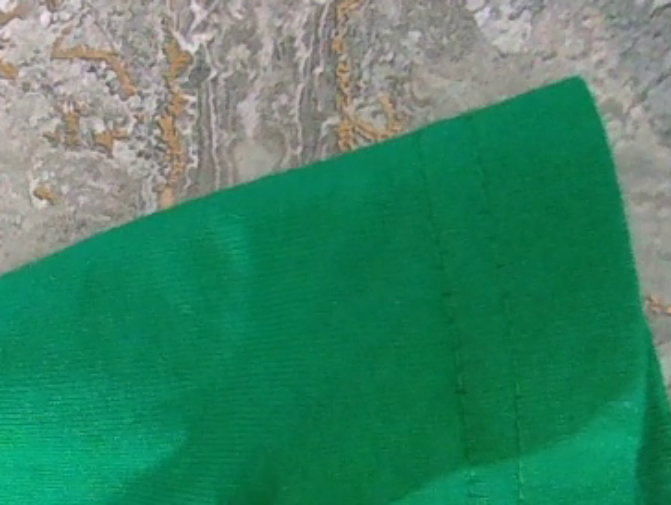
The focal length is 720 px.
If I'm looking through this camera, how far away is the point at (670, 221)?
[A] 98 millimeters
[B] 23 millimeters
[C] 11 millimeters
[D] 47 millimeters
A
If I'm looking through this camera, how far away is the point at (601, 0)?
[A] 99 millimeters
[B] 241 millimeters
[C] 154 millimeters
A
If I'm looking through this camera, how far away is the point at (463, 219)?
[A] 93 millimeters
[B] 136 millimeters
A
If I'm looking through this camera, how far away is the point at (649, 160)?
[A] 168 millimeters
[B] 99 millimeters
B
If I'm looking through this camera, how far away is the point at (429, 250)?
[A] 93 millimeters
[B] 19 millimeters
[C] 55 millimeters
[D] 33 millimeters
A
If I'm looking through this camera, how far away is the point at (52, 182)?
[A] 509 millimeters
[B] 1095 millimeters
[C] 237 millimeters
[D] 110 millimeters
D
